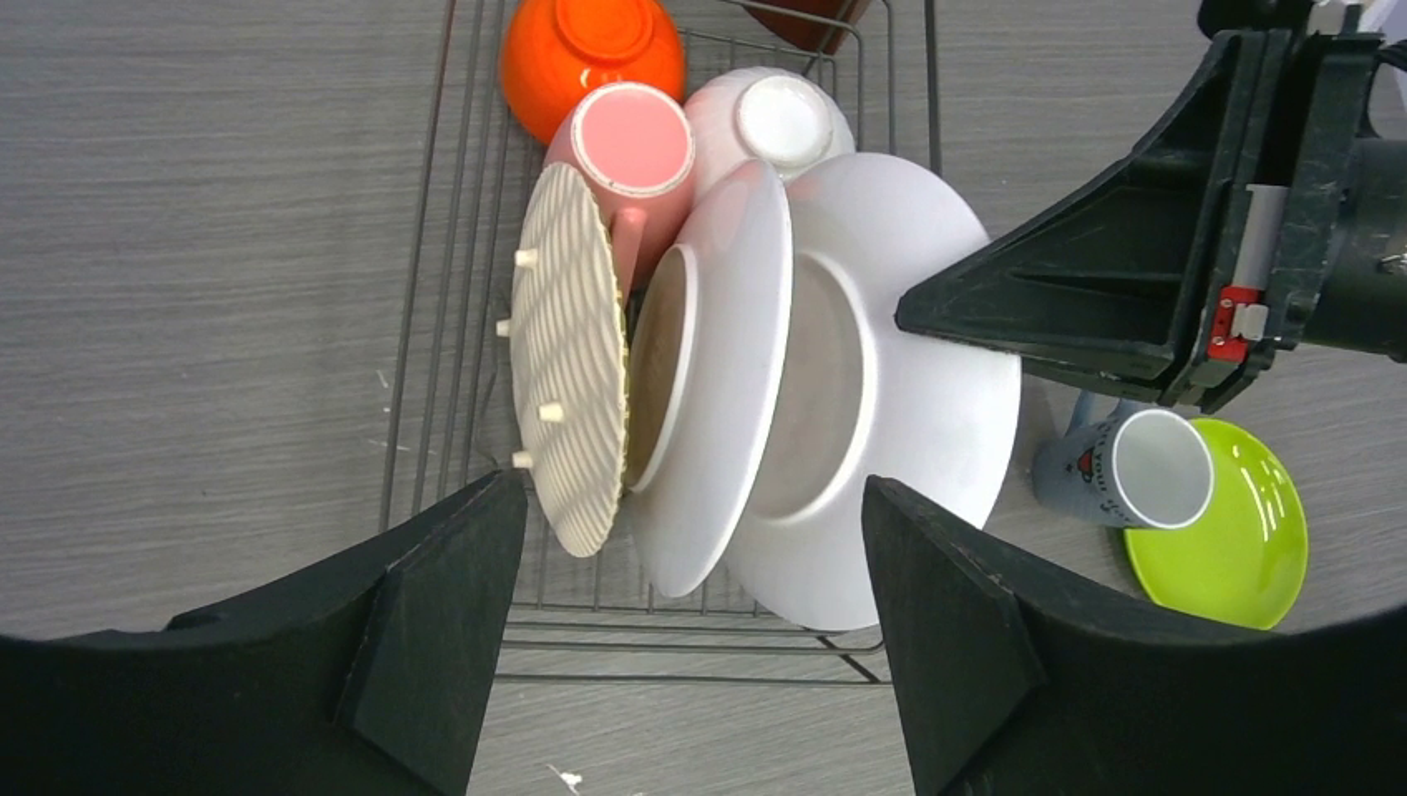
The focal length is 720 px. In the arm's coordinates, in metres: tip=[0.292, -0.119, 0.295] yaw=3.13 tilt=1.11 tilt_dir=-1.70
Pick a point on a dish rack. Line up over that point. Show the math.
Dish rack: pixel (593, 614)
Where the gripper would land: (618, 520)
Gap right in the picture ≈ 0.006 m, after correcting for the viewing angle (in raw pixels, the point is left of the landing spot)
Gap up in the picture ≈ -0.044 m
Picture right, in the arm's axes = (cos(yaw), sin(yaw)) = (cos(3.13), sin(3.13)) = (-1.000, 0.012)
Picture up, in the arm's axes = (-sin(yaw), cos(yaw)) = (-0.012, -1.000)
Move = gap right * picture right + gap up * picture up = 0.006 * (-1.000, 0.012) + (-0.044) * (-0.012, -1.000) = (-0.005, 0.044) m
Target = tip + move = (0.292, -0.119) + (-0.005, 0.044) = (0.287, -0.075) m
Length of the move = sqrt((-0.005)^2 + 0.044^2) = 0.044 m
Lined up before moving (within 0.02 m)? 0.044 >= 0.02, so no
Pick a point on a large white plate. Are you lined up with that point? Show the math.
Large white plate: pixel (710, 332)
Where the gripper would land: (618, 520)
Gap right in the picture ≈ 0.028 m
Gap up in the picture ≈ 0.066 m
Picture right, in the arm's axes = (cos(yaw), sin(yaw)) = (cos(3.13), sin(3.13)) = (-1.000, 0.012)
Picture up, in the arm's axes = (-sin(yaw), cos(yaw)) = (-0.012, -1.000)
Move = gap right * picture right + gap up * picture up = 0.028 * (-1.000, 0.012) + 0.066 * (-0.012, -1.000) = (-0.029, -0.066) m
Target = tip + move = (0.292, -0.119) + (-0.029, -0.066) = (0.263, -0.185) m
Length of the move = sqrt((-0.029)^2 + (-0.066)^2) = 0.072 m
Lined up (within 0.02 m)? 0.072 >= 0.02, so no
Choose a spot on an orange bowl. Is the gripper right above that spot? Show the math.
Orange bowl: pixel (583, 45)
Where the gripper would land: (618, 520)
Gap right in the picture ≈ -0.018 m
Gap up in the picture ≈ 0.252 m
Picture right, in the arm's axes = (cos(yaw), sin(yaw)) = (cos(3.13), sin(3.13)) = (-1.000, 0.012)
Picture up, in the arm's axes = (-sin(yaw), cos(yaw)) = (-0.012, -1.000)
Move = gap right * picture right + gap up * picture up = -0.018 * (-1.000, 0.012) + 0.252 * (-0.012, -1.000) = (0.015, -0.252) m
Target = tip + move = (0.292, -0.119) + (0.015, -0.252) = (0.307, -0.371) m
Length of the move = sqrt(0.015^2 + (-0.252)^2) = 0.252 m
Lined up (within 0.02 m)? 0.252 >= 0.02, so no
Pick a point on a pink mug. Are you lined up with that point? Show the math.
Pink mug: pixel (623, 140)
Where the gripper would land: (618, 520)
Gap right in the picture ≈ 0.000 m
Gap up in the picture ≈ 0.172 m
Picture right, in the arm's axes = (cos(yaw), sin(yaw)) = (cos(3.13), sin(3.13)) = (-1.000, 0.012)
Picture up, in the arm's axes = (-sin(yaw), cos(yaw)) = (-0.012, -1.000)
Move = gap right * picture right + gap up * picture up = 0.000 * (-1.000, 0.012) + 0.172 * (-0.012, -1.000) = (-0.002, -0.172) m
Target = tip + move = (0.292, -0.119) + (-0.002, -0.172) = (0.290, -0.291) m
Length of the move = sqrt((-0.002)^2 + (-0.172)^2) = 0.172 m
Lined up (within 0.02 m)? 0.172 >= 0.02, so no
